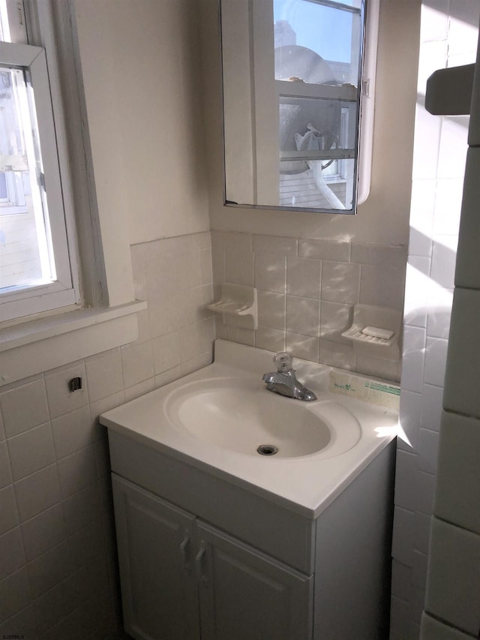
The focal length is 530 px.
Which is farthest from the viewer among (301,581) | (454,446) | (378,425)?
(378,425)

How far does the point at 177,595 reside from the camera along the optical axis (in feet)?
4.81

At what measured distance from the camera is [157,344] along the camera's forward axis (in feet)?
5.32

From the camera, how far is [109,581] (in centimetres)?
162

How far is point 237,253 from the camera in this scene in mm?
1676

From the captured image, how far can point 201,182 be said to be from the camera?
5.45 ft

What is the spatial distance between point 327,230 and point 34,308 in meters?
0.79

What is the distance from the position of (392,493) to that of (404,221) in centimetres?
72

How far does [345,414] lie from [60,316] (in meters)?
0.79

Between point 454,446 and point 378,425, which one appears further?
point 378,425

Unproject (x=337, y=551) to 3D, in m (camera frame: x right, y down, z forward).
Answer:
(0.22, 0.53, 1.22)

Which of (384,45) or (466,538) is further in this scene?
(384,45)

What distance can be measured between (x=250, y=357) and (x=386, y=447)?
1.78 feet

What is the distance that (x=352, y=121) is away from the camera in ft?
4.20

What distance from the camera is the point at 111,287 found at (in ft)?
4.70

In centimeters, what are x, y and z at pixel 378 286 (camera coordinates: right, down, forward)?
(36, -9, 140)

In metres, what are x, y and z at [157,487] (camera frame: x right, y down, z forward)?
(-0.22, 0.44, 1.40)

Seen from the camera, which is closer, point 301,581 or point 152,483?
point 301,581

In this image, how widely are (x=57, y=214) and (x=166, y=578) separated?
1022mm

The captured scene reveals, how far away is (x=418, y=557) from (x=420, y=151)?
1.01 m

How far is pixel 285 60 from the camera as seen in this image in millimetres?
1384

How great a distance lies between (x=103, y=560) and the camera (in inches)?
62.7

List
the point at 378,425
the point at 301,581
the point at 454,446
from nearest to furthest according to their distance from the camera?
the point at 454,446, the point at 301,581, the point at 378,425
